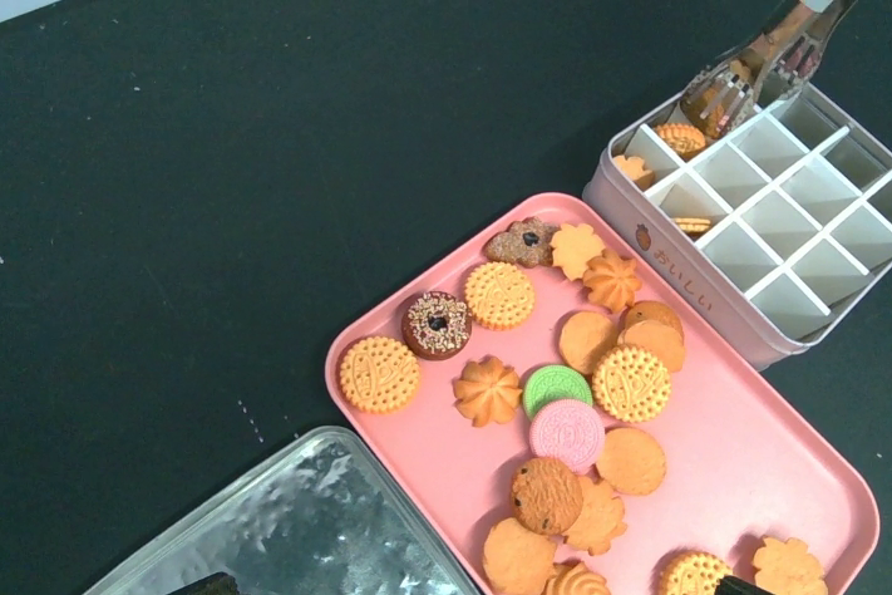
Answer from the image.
Input: Can I get the width of the white gridded tin?
Output: 0.184 m.
Input: How wide is the round golden cookie at [376, 367] where the fingers would close on it?
Output: 0.047 m.
Input: Please compute the straight-line distance between the pink tray at [762, 482] and the white gridded tin at [821, 210].
Output: 0.194 m.
Input: Tell me: the white gridded tin or the round golden cookie at [376, 367], which is nearer the camera?
Output: The round golden cookie.
Input: Report the depth value at the pink tray.
Output: 0.339 m.
